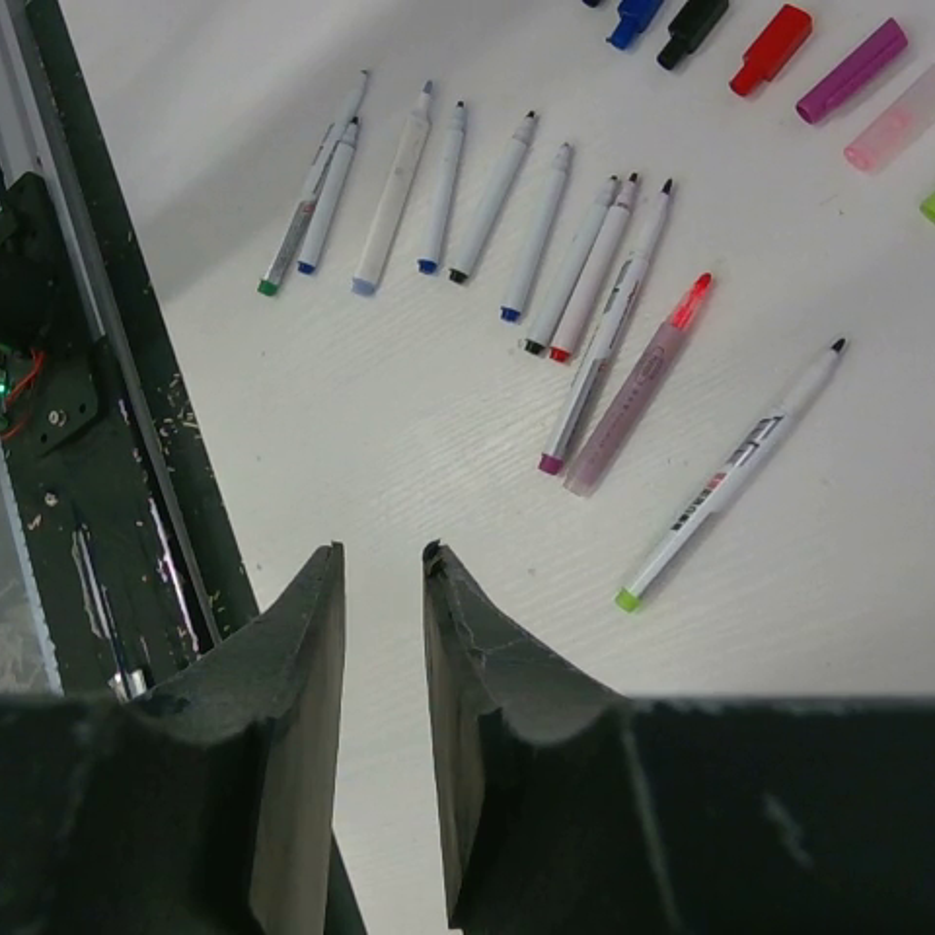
Which half of the photo could be discarded by mistake without losing the pale pink translucent cap at 932,96, left or right?
A) right
B) left
B) left

Suppose a bug flipped the camera feed horizontally. Would the pale pink translucent cap at 932,96 then show up to the right or left of the red cap at 780,39?
A) right
B) left
B) left

Moving the red cap at 780,39 the least distance sideways to touch a side border, which border, right or left, would it touch?
A) left
B) right
B) right

